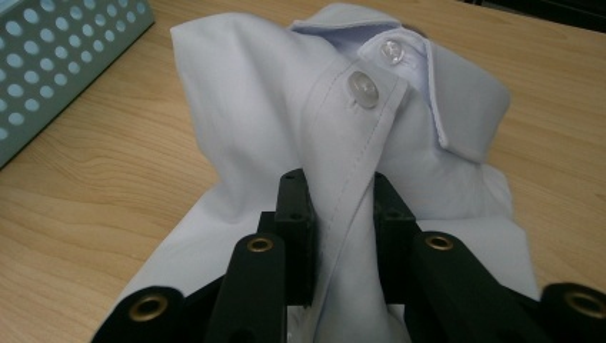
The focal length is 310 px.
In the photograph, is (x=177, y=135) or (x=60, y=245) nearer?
(x=60, y=245)

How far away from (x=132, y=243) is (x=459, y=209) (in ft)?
0.66

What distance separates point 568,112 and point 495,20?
124mm

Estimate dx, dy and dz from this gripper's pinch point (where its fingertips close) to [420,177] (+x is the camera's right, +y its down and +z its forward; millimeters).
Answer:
(44, -4, 26)

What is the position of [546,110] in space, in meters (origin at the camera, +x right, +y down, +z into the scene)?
(0.202, -0.050, 0.255)

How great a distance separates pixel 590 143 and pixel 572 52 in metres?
0.11

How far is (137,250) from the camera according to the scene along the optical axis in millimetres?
205

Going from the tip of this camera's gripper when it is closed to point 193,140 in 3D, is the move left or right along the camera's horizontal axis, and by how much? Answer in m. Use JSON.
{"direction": "left", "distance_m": 0.096}

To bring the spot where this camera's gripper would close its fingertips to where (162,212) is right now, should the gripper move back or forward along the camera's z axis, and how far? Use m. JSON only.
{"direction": "forward", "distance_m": 0.106}

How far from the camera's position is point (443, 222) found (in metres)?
0.15

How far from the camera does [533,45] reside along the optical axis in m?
0.29

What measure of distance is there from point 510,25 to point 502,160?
171mm

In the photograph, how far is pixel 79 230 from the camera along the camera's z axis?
0.21 meters

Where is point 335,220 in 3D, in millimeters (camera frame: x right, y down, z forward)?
(8, 12, 78)

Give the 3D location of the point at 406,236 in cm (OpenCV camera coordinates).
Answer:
(2.5, 1.6, 7.4)

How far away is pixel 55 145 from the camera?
0.820 feet

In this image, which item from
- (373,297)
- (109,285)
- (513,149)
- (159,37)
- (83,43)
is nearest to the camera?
(373,297)

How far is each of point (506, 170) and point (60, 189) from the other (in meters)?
0.33

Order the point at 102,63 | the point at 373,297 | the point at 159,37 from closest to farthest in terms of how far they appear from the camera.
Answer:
the point at 373,297 < the point at 102,63 < the point at 159,37

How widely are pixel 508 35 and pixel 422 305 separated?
1.107 feet

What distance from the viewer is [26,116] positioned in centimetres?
24.0

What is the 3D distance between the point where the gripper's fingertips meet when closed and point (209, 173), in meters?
0.14

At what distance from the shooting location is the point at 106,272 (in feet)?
0.65

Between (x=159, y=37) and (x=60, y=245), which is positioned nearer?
(x=60, y=245)

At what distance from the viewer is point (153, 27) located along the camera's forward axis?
1.057 feet

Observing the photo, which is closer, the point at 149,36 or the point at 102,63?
the point at 102,63

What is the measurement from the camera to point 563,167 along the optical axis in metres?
0.23
